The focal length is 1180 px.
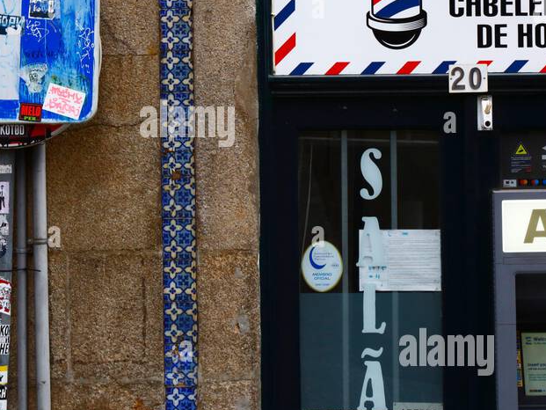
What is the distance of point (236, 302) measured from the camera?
5.72 m

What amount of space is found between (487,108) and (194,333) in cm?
180

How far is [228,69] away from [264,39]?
9.5 inches

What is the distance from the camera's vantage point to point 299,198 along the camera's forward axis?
19.2 ft

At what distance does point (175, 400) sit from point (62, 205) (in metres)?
1.09

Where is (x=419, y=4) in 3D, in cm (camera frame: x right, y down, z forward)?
(72, -99, 588)

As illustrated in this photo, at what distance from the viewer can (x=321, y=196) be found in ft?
19.2

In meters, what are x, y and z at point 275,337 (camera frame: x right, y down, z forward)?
(0.01, 0.65, 5.81)

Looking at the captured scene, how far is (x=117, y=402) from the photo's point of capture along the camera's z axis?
5.67 m

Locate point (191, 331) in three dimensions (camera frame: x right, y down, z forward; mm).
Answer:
(-395, 608, 5710)

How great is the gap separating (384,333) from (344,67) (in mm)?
1324

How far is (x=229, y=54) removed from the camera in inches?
225

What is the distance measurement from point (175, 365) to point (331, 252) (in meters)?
0.94

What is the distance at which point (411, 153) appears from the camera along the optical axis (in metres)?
5.90

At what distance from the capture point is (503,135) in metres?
5.89

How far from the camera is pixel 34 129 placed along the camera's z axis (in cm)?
540

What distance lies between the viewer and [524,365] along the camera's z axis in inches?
230

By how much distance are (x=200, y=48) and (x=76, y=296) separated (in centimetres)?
133
